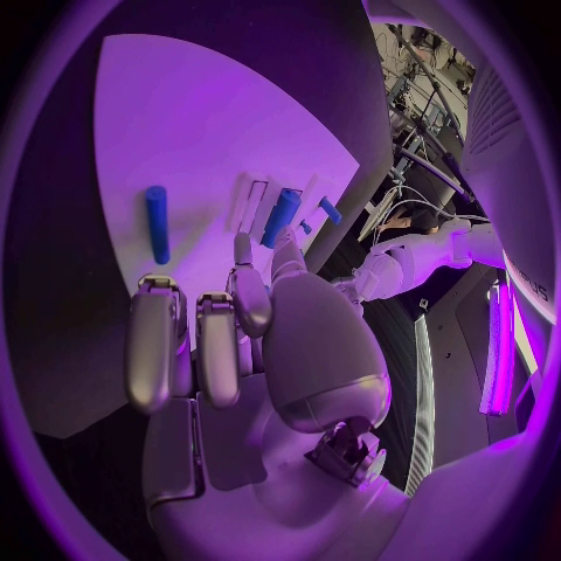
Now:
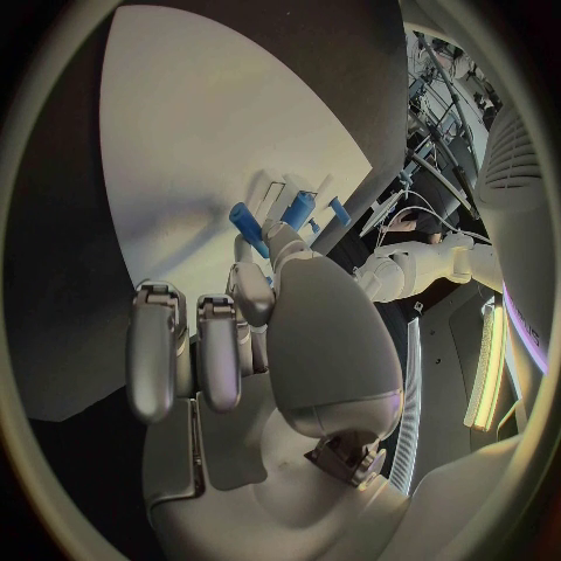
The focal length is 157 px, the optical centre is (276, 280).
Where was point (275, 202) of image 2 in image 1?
[260, 202]
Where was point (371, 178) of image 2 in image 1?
[359, 176]
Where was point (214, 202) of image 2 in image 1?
[202, 204]
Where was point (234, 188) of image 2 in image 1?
[219, 191]
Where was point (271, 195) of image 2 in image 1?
[255, 195]
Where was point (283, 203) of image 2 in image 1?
[269, 203]
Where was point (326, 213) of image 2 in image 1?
[318, 215]
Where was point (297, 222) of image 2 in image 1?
[284, 220]
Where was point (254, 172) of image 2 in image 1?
[237, 174]
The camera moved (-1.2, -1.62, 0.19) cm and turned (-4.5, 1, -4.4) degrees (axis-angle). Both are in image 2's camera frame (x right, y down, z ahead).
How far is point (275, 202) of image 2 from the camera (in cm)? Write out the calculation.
Same point in image 1: (260, 202)
Lens distortion: too large to triangulate
Depth ≈ 14.5 cm
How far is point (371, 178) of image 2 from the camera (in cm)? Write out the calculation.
Same point in image 1: (359, 176)
Lens distortion: too large to triangulate
Depth ≈ 31.8 cm
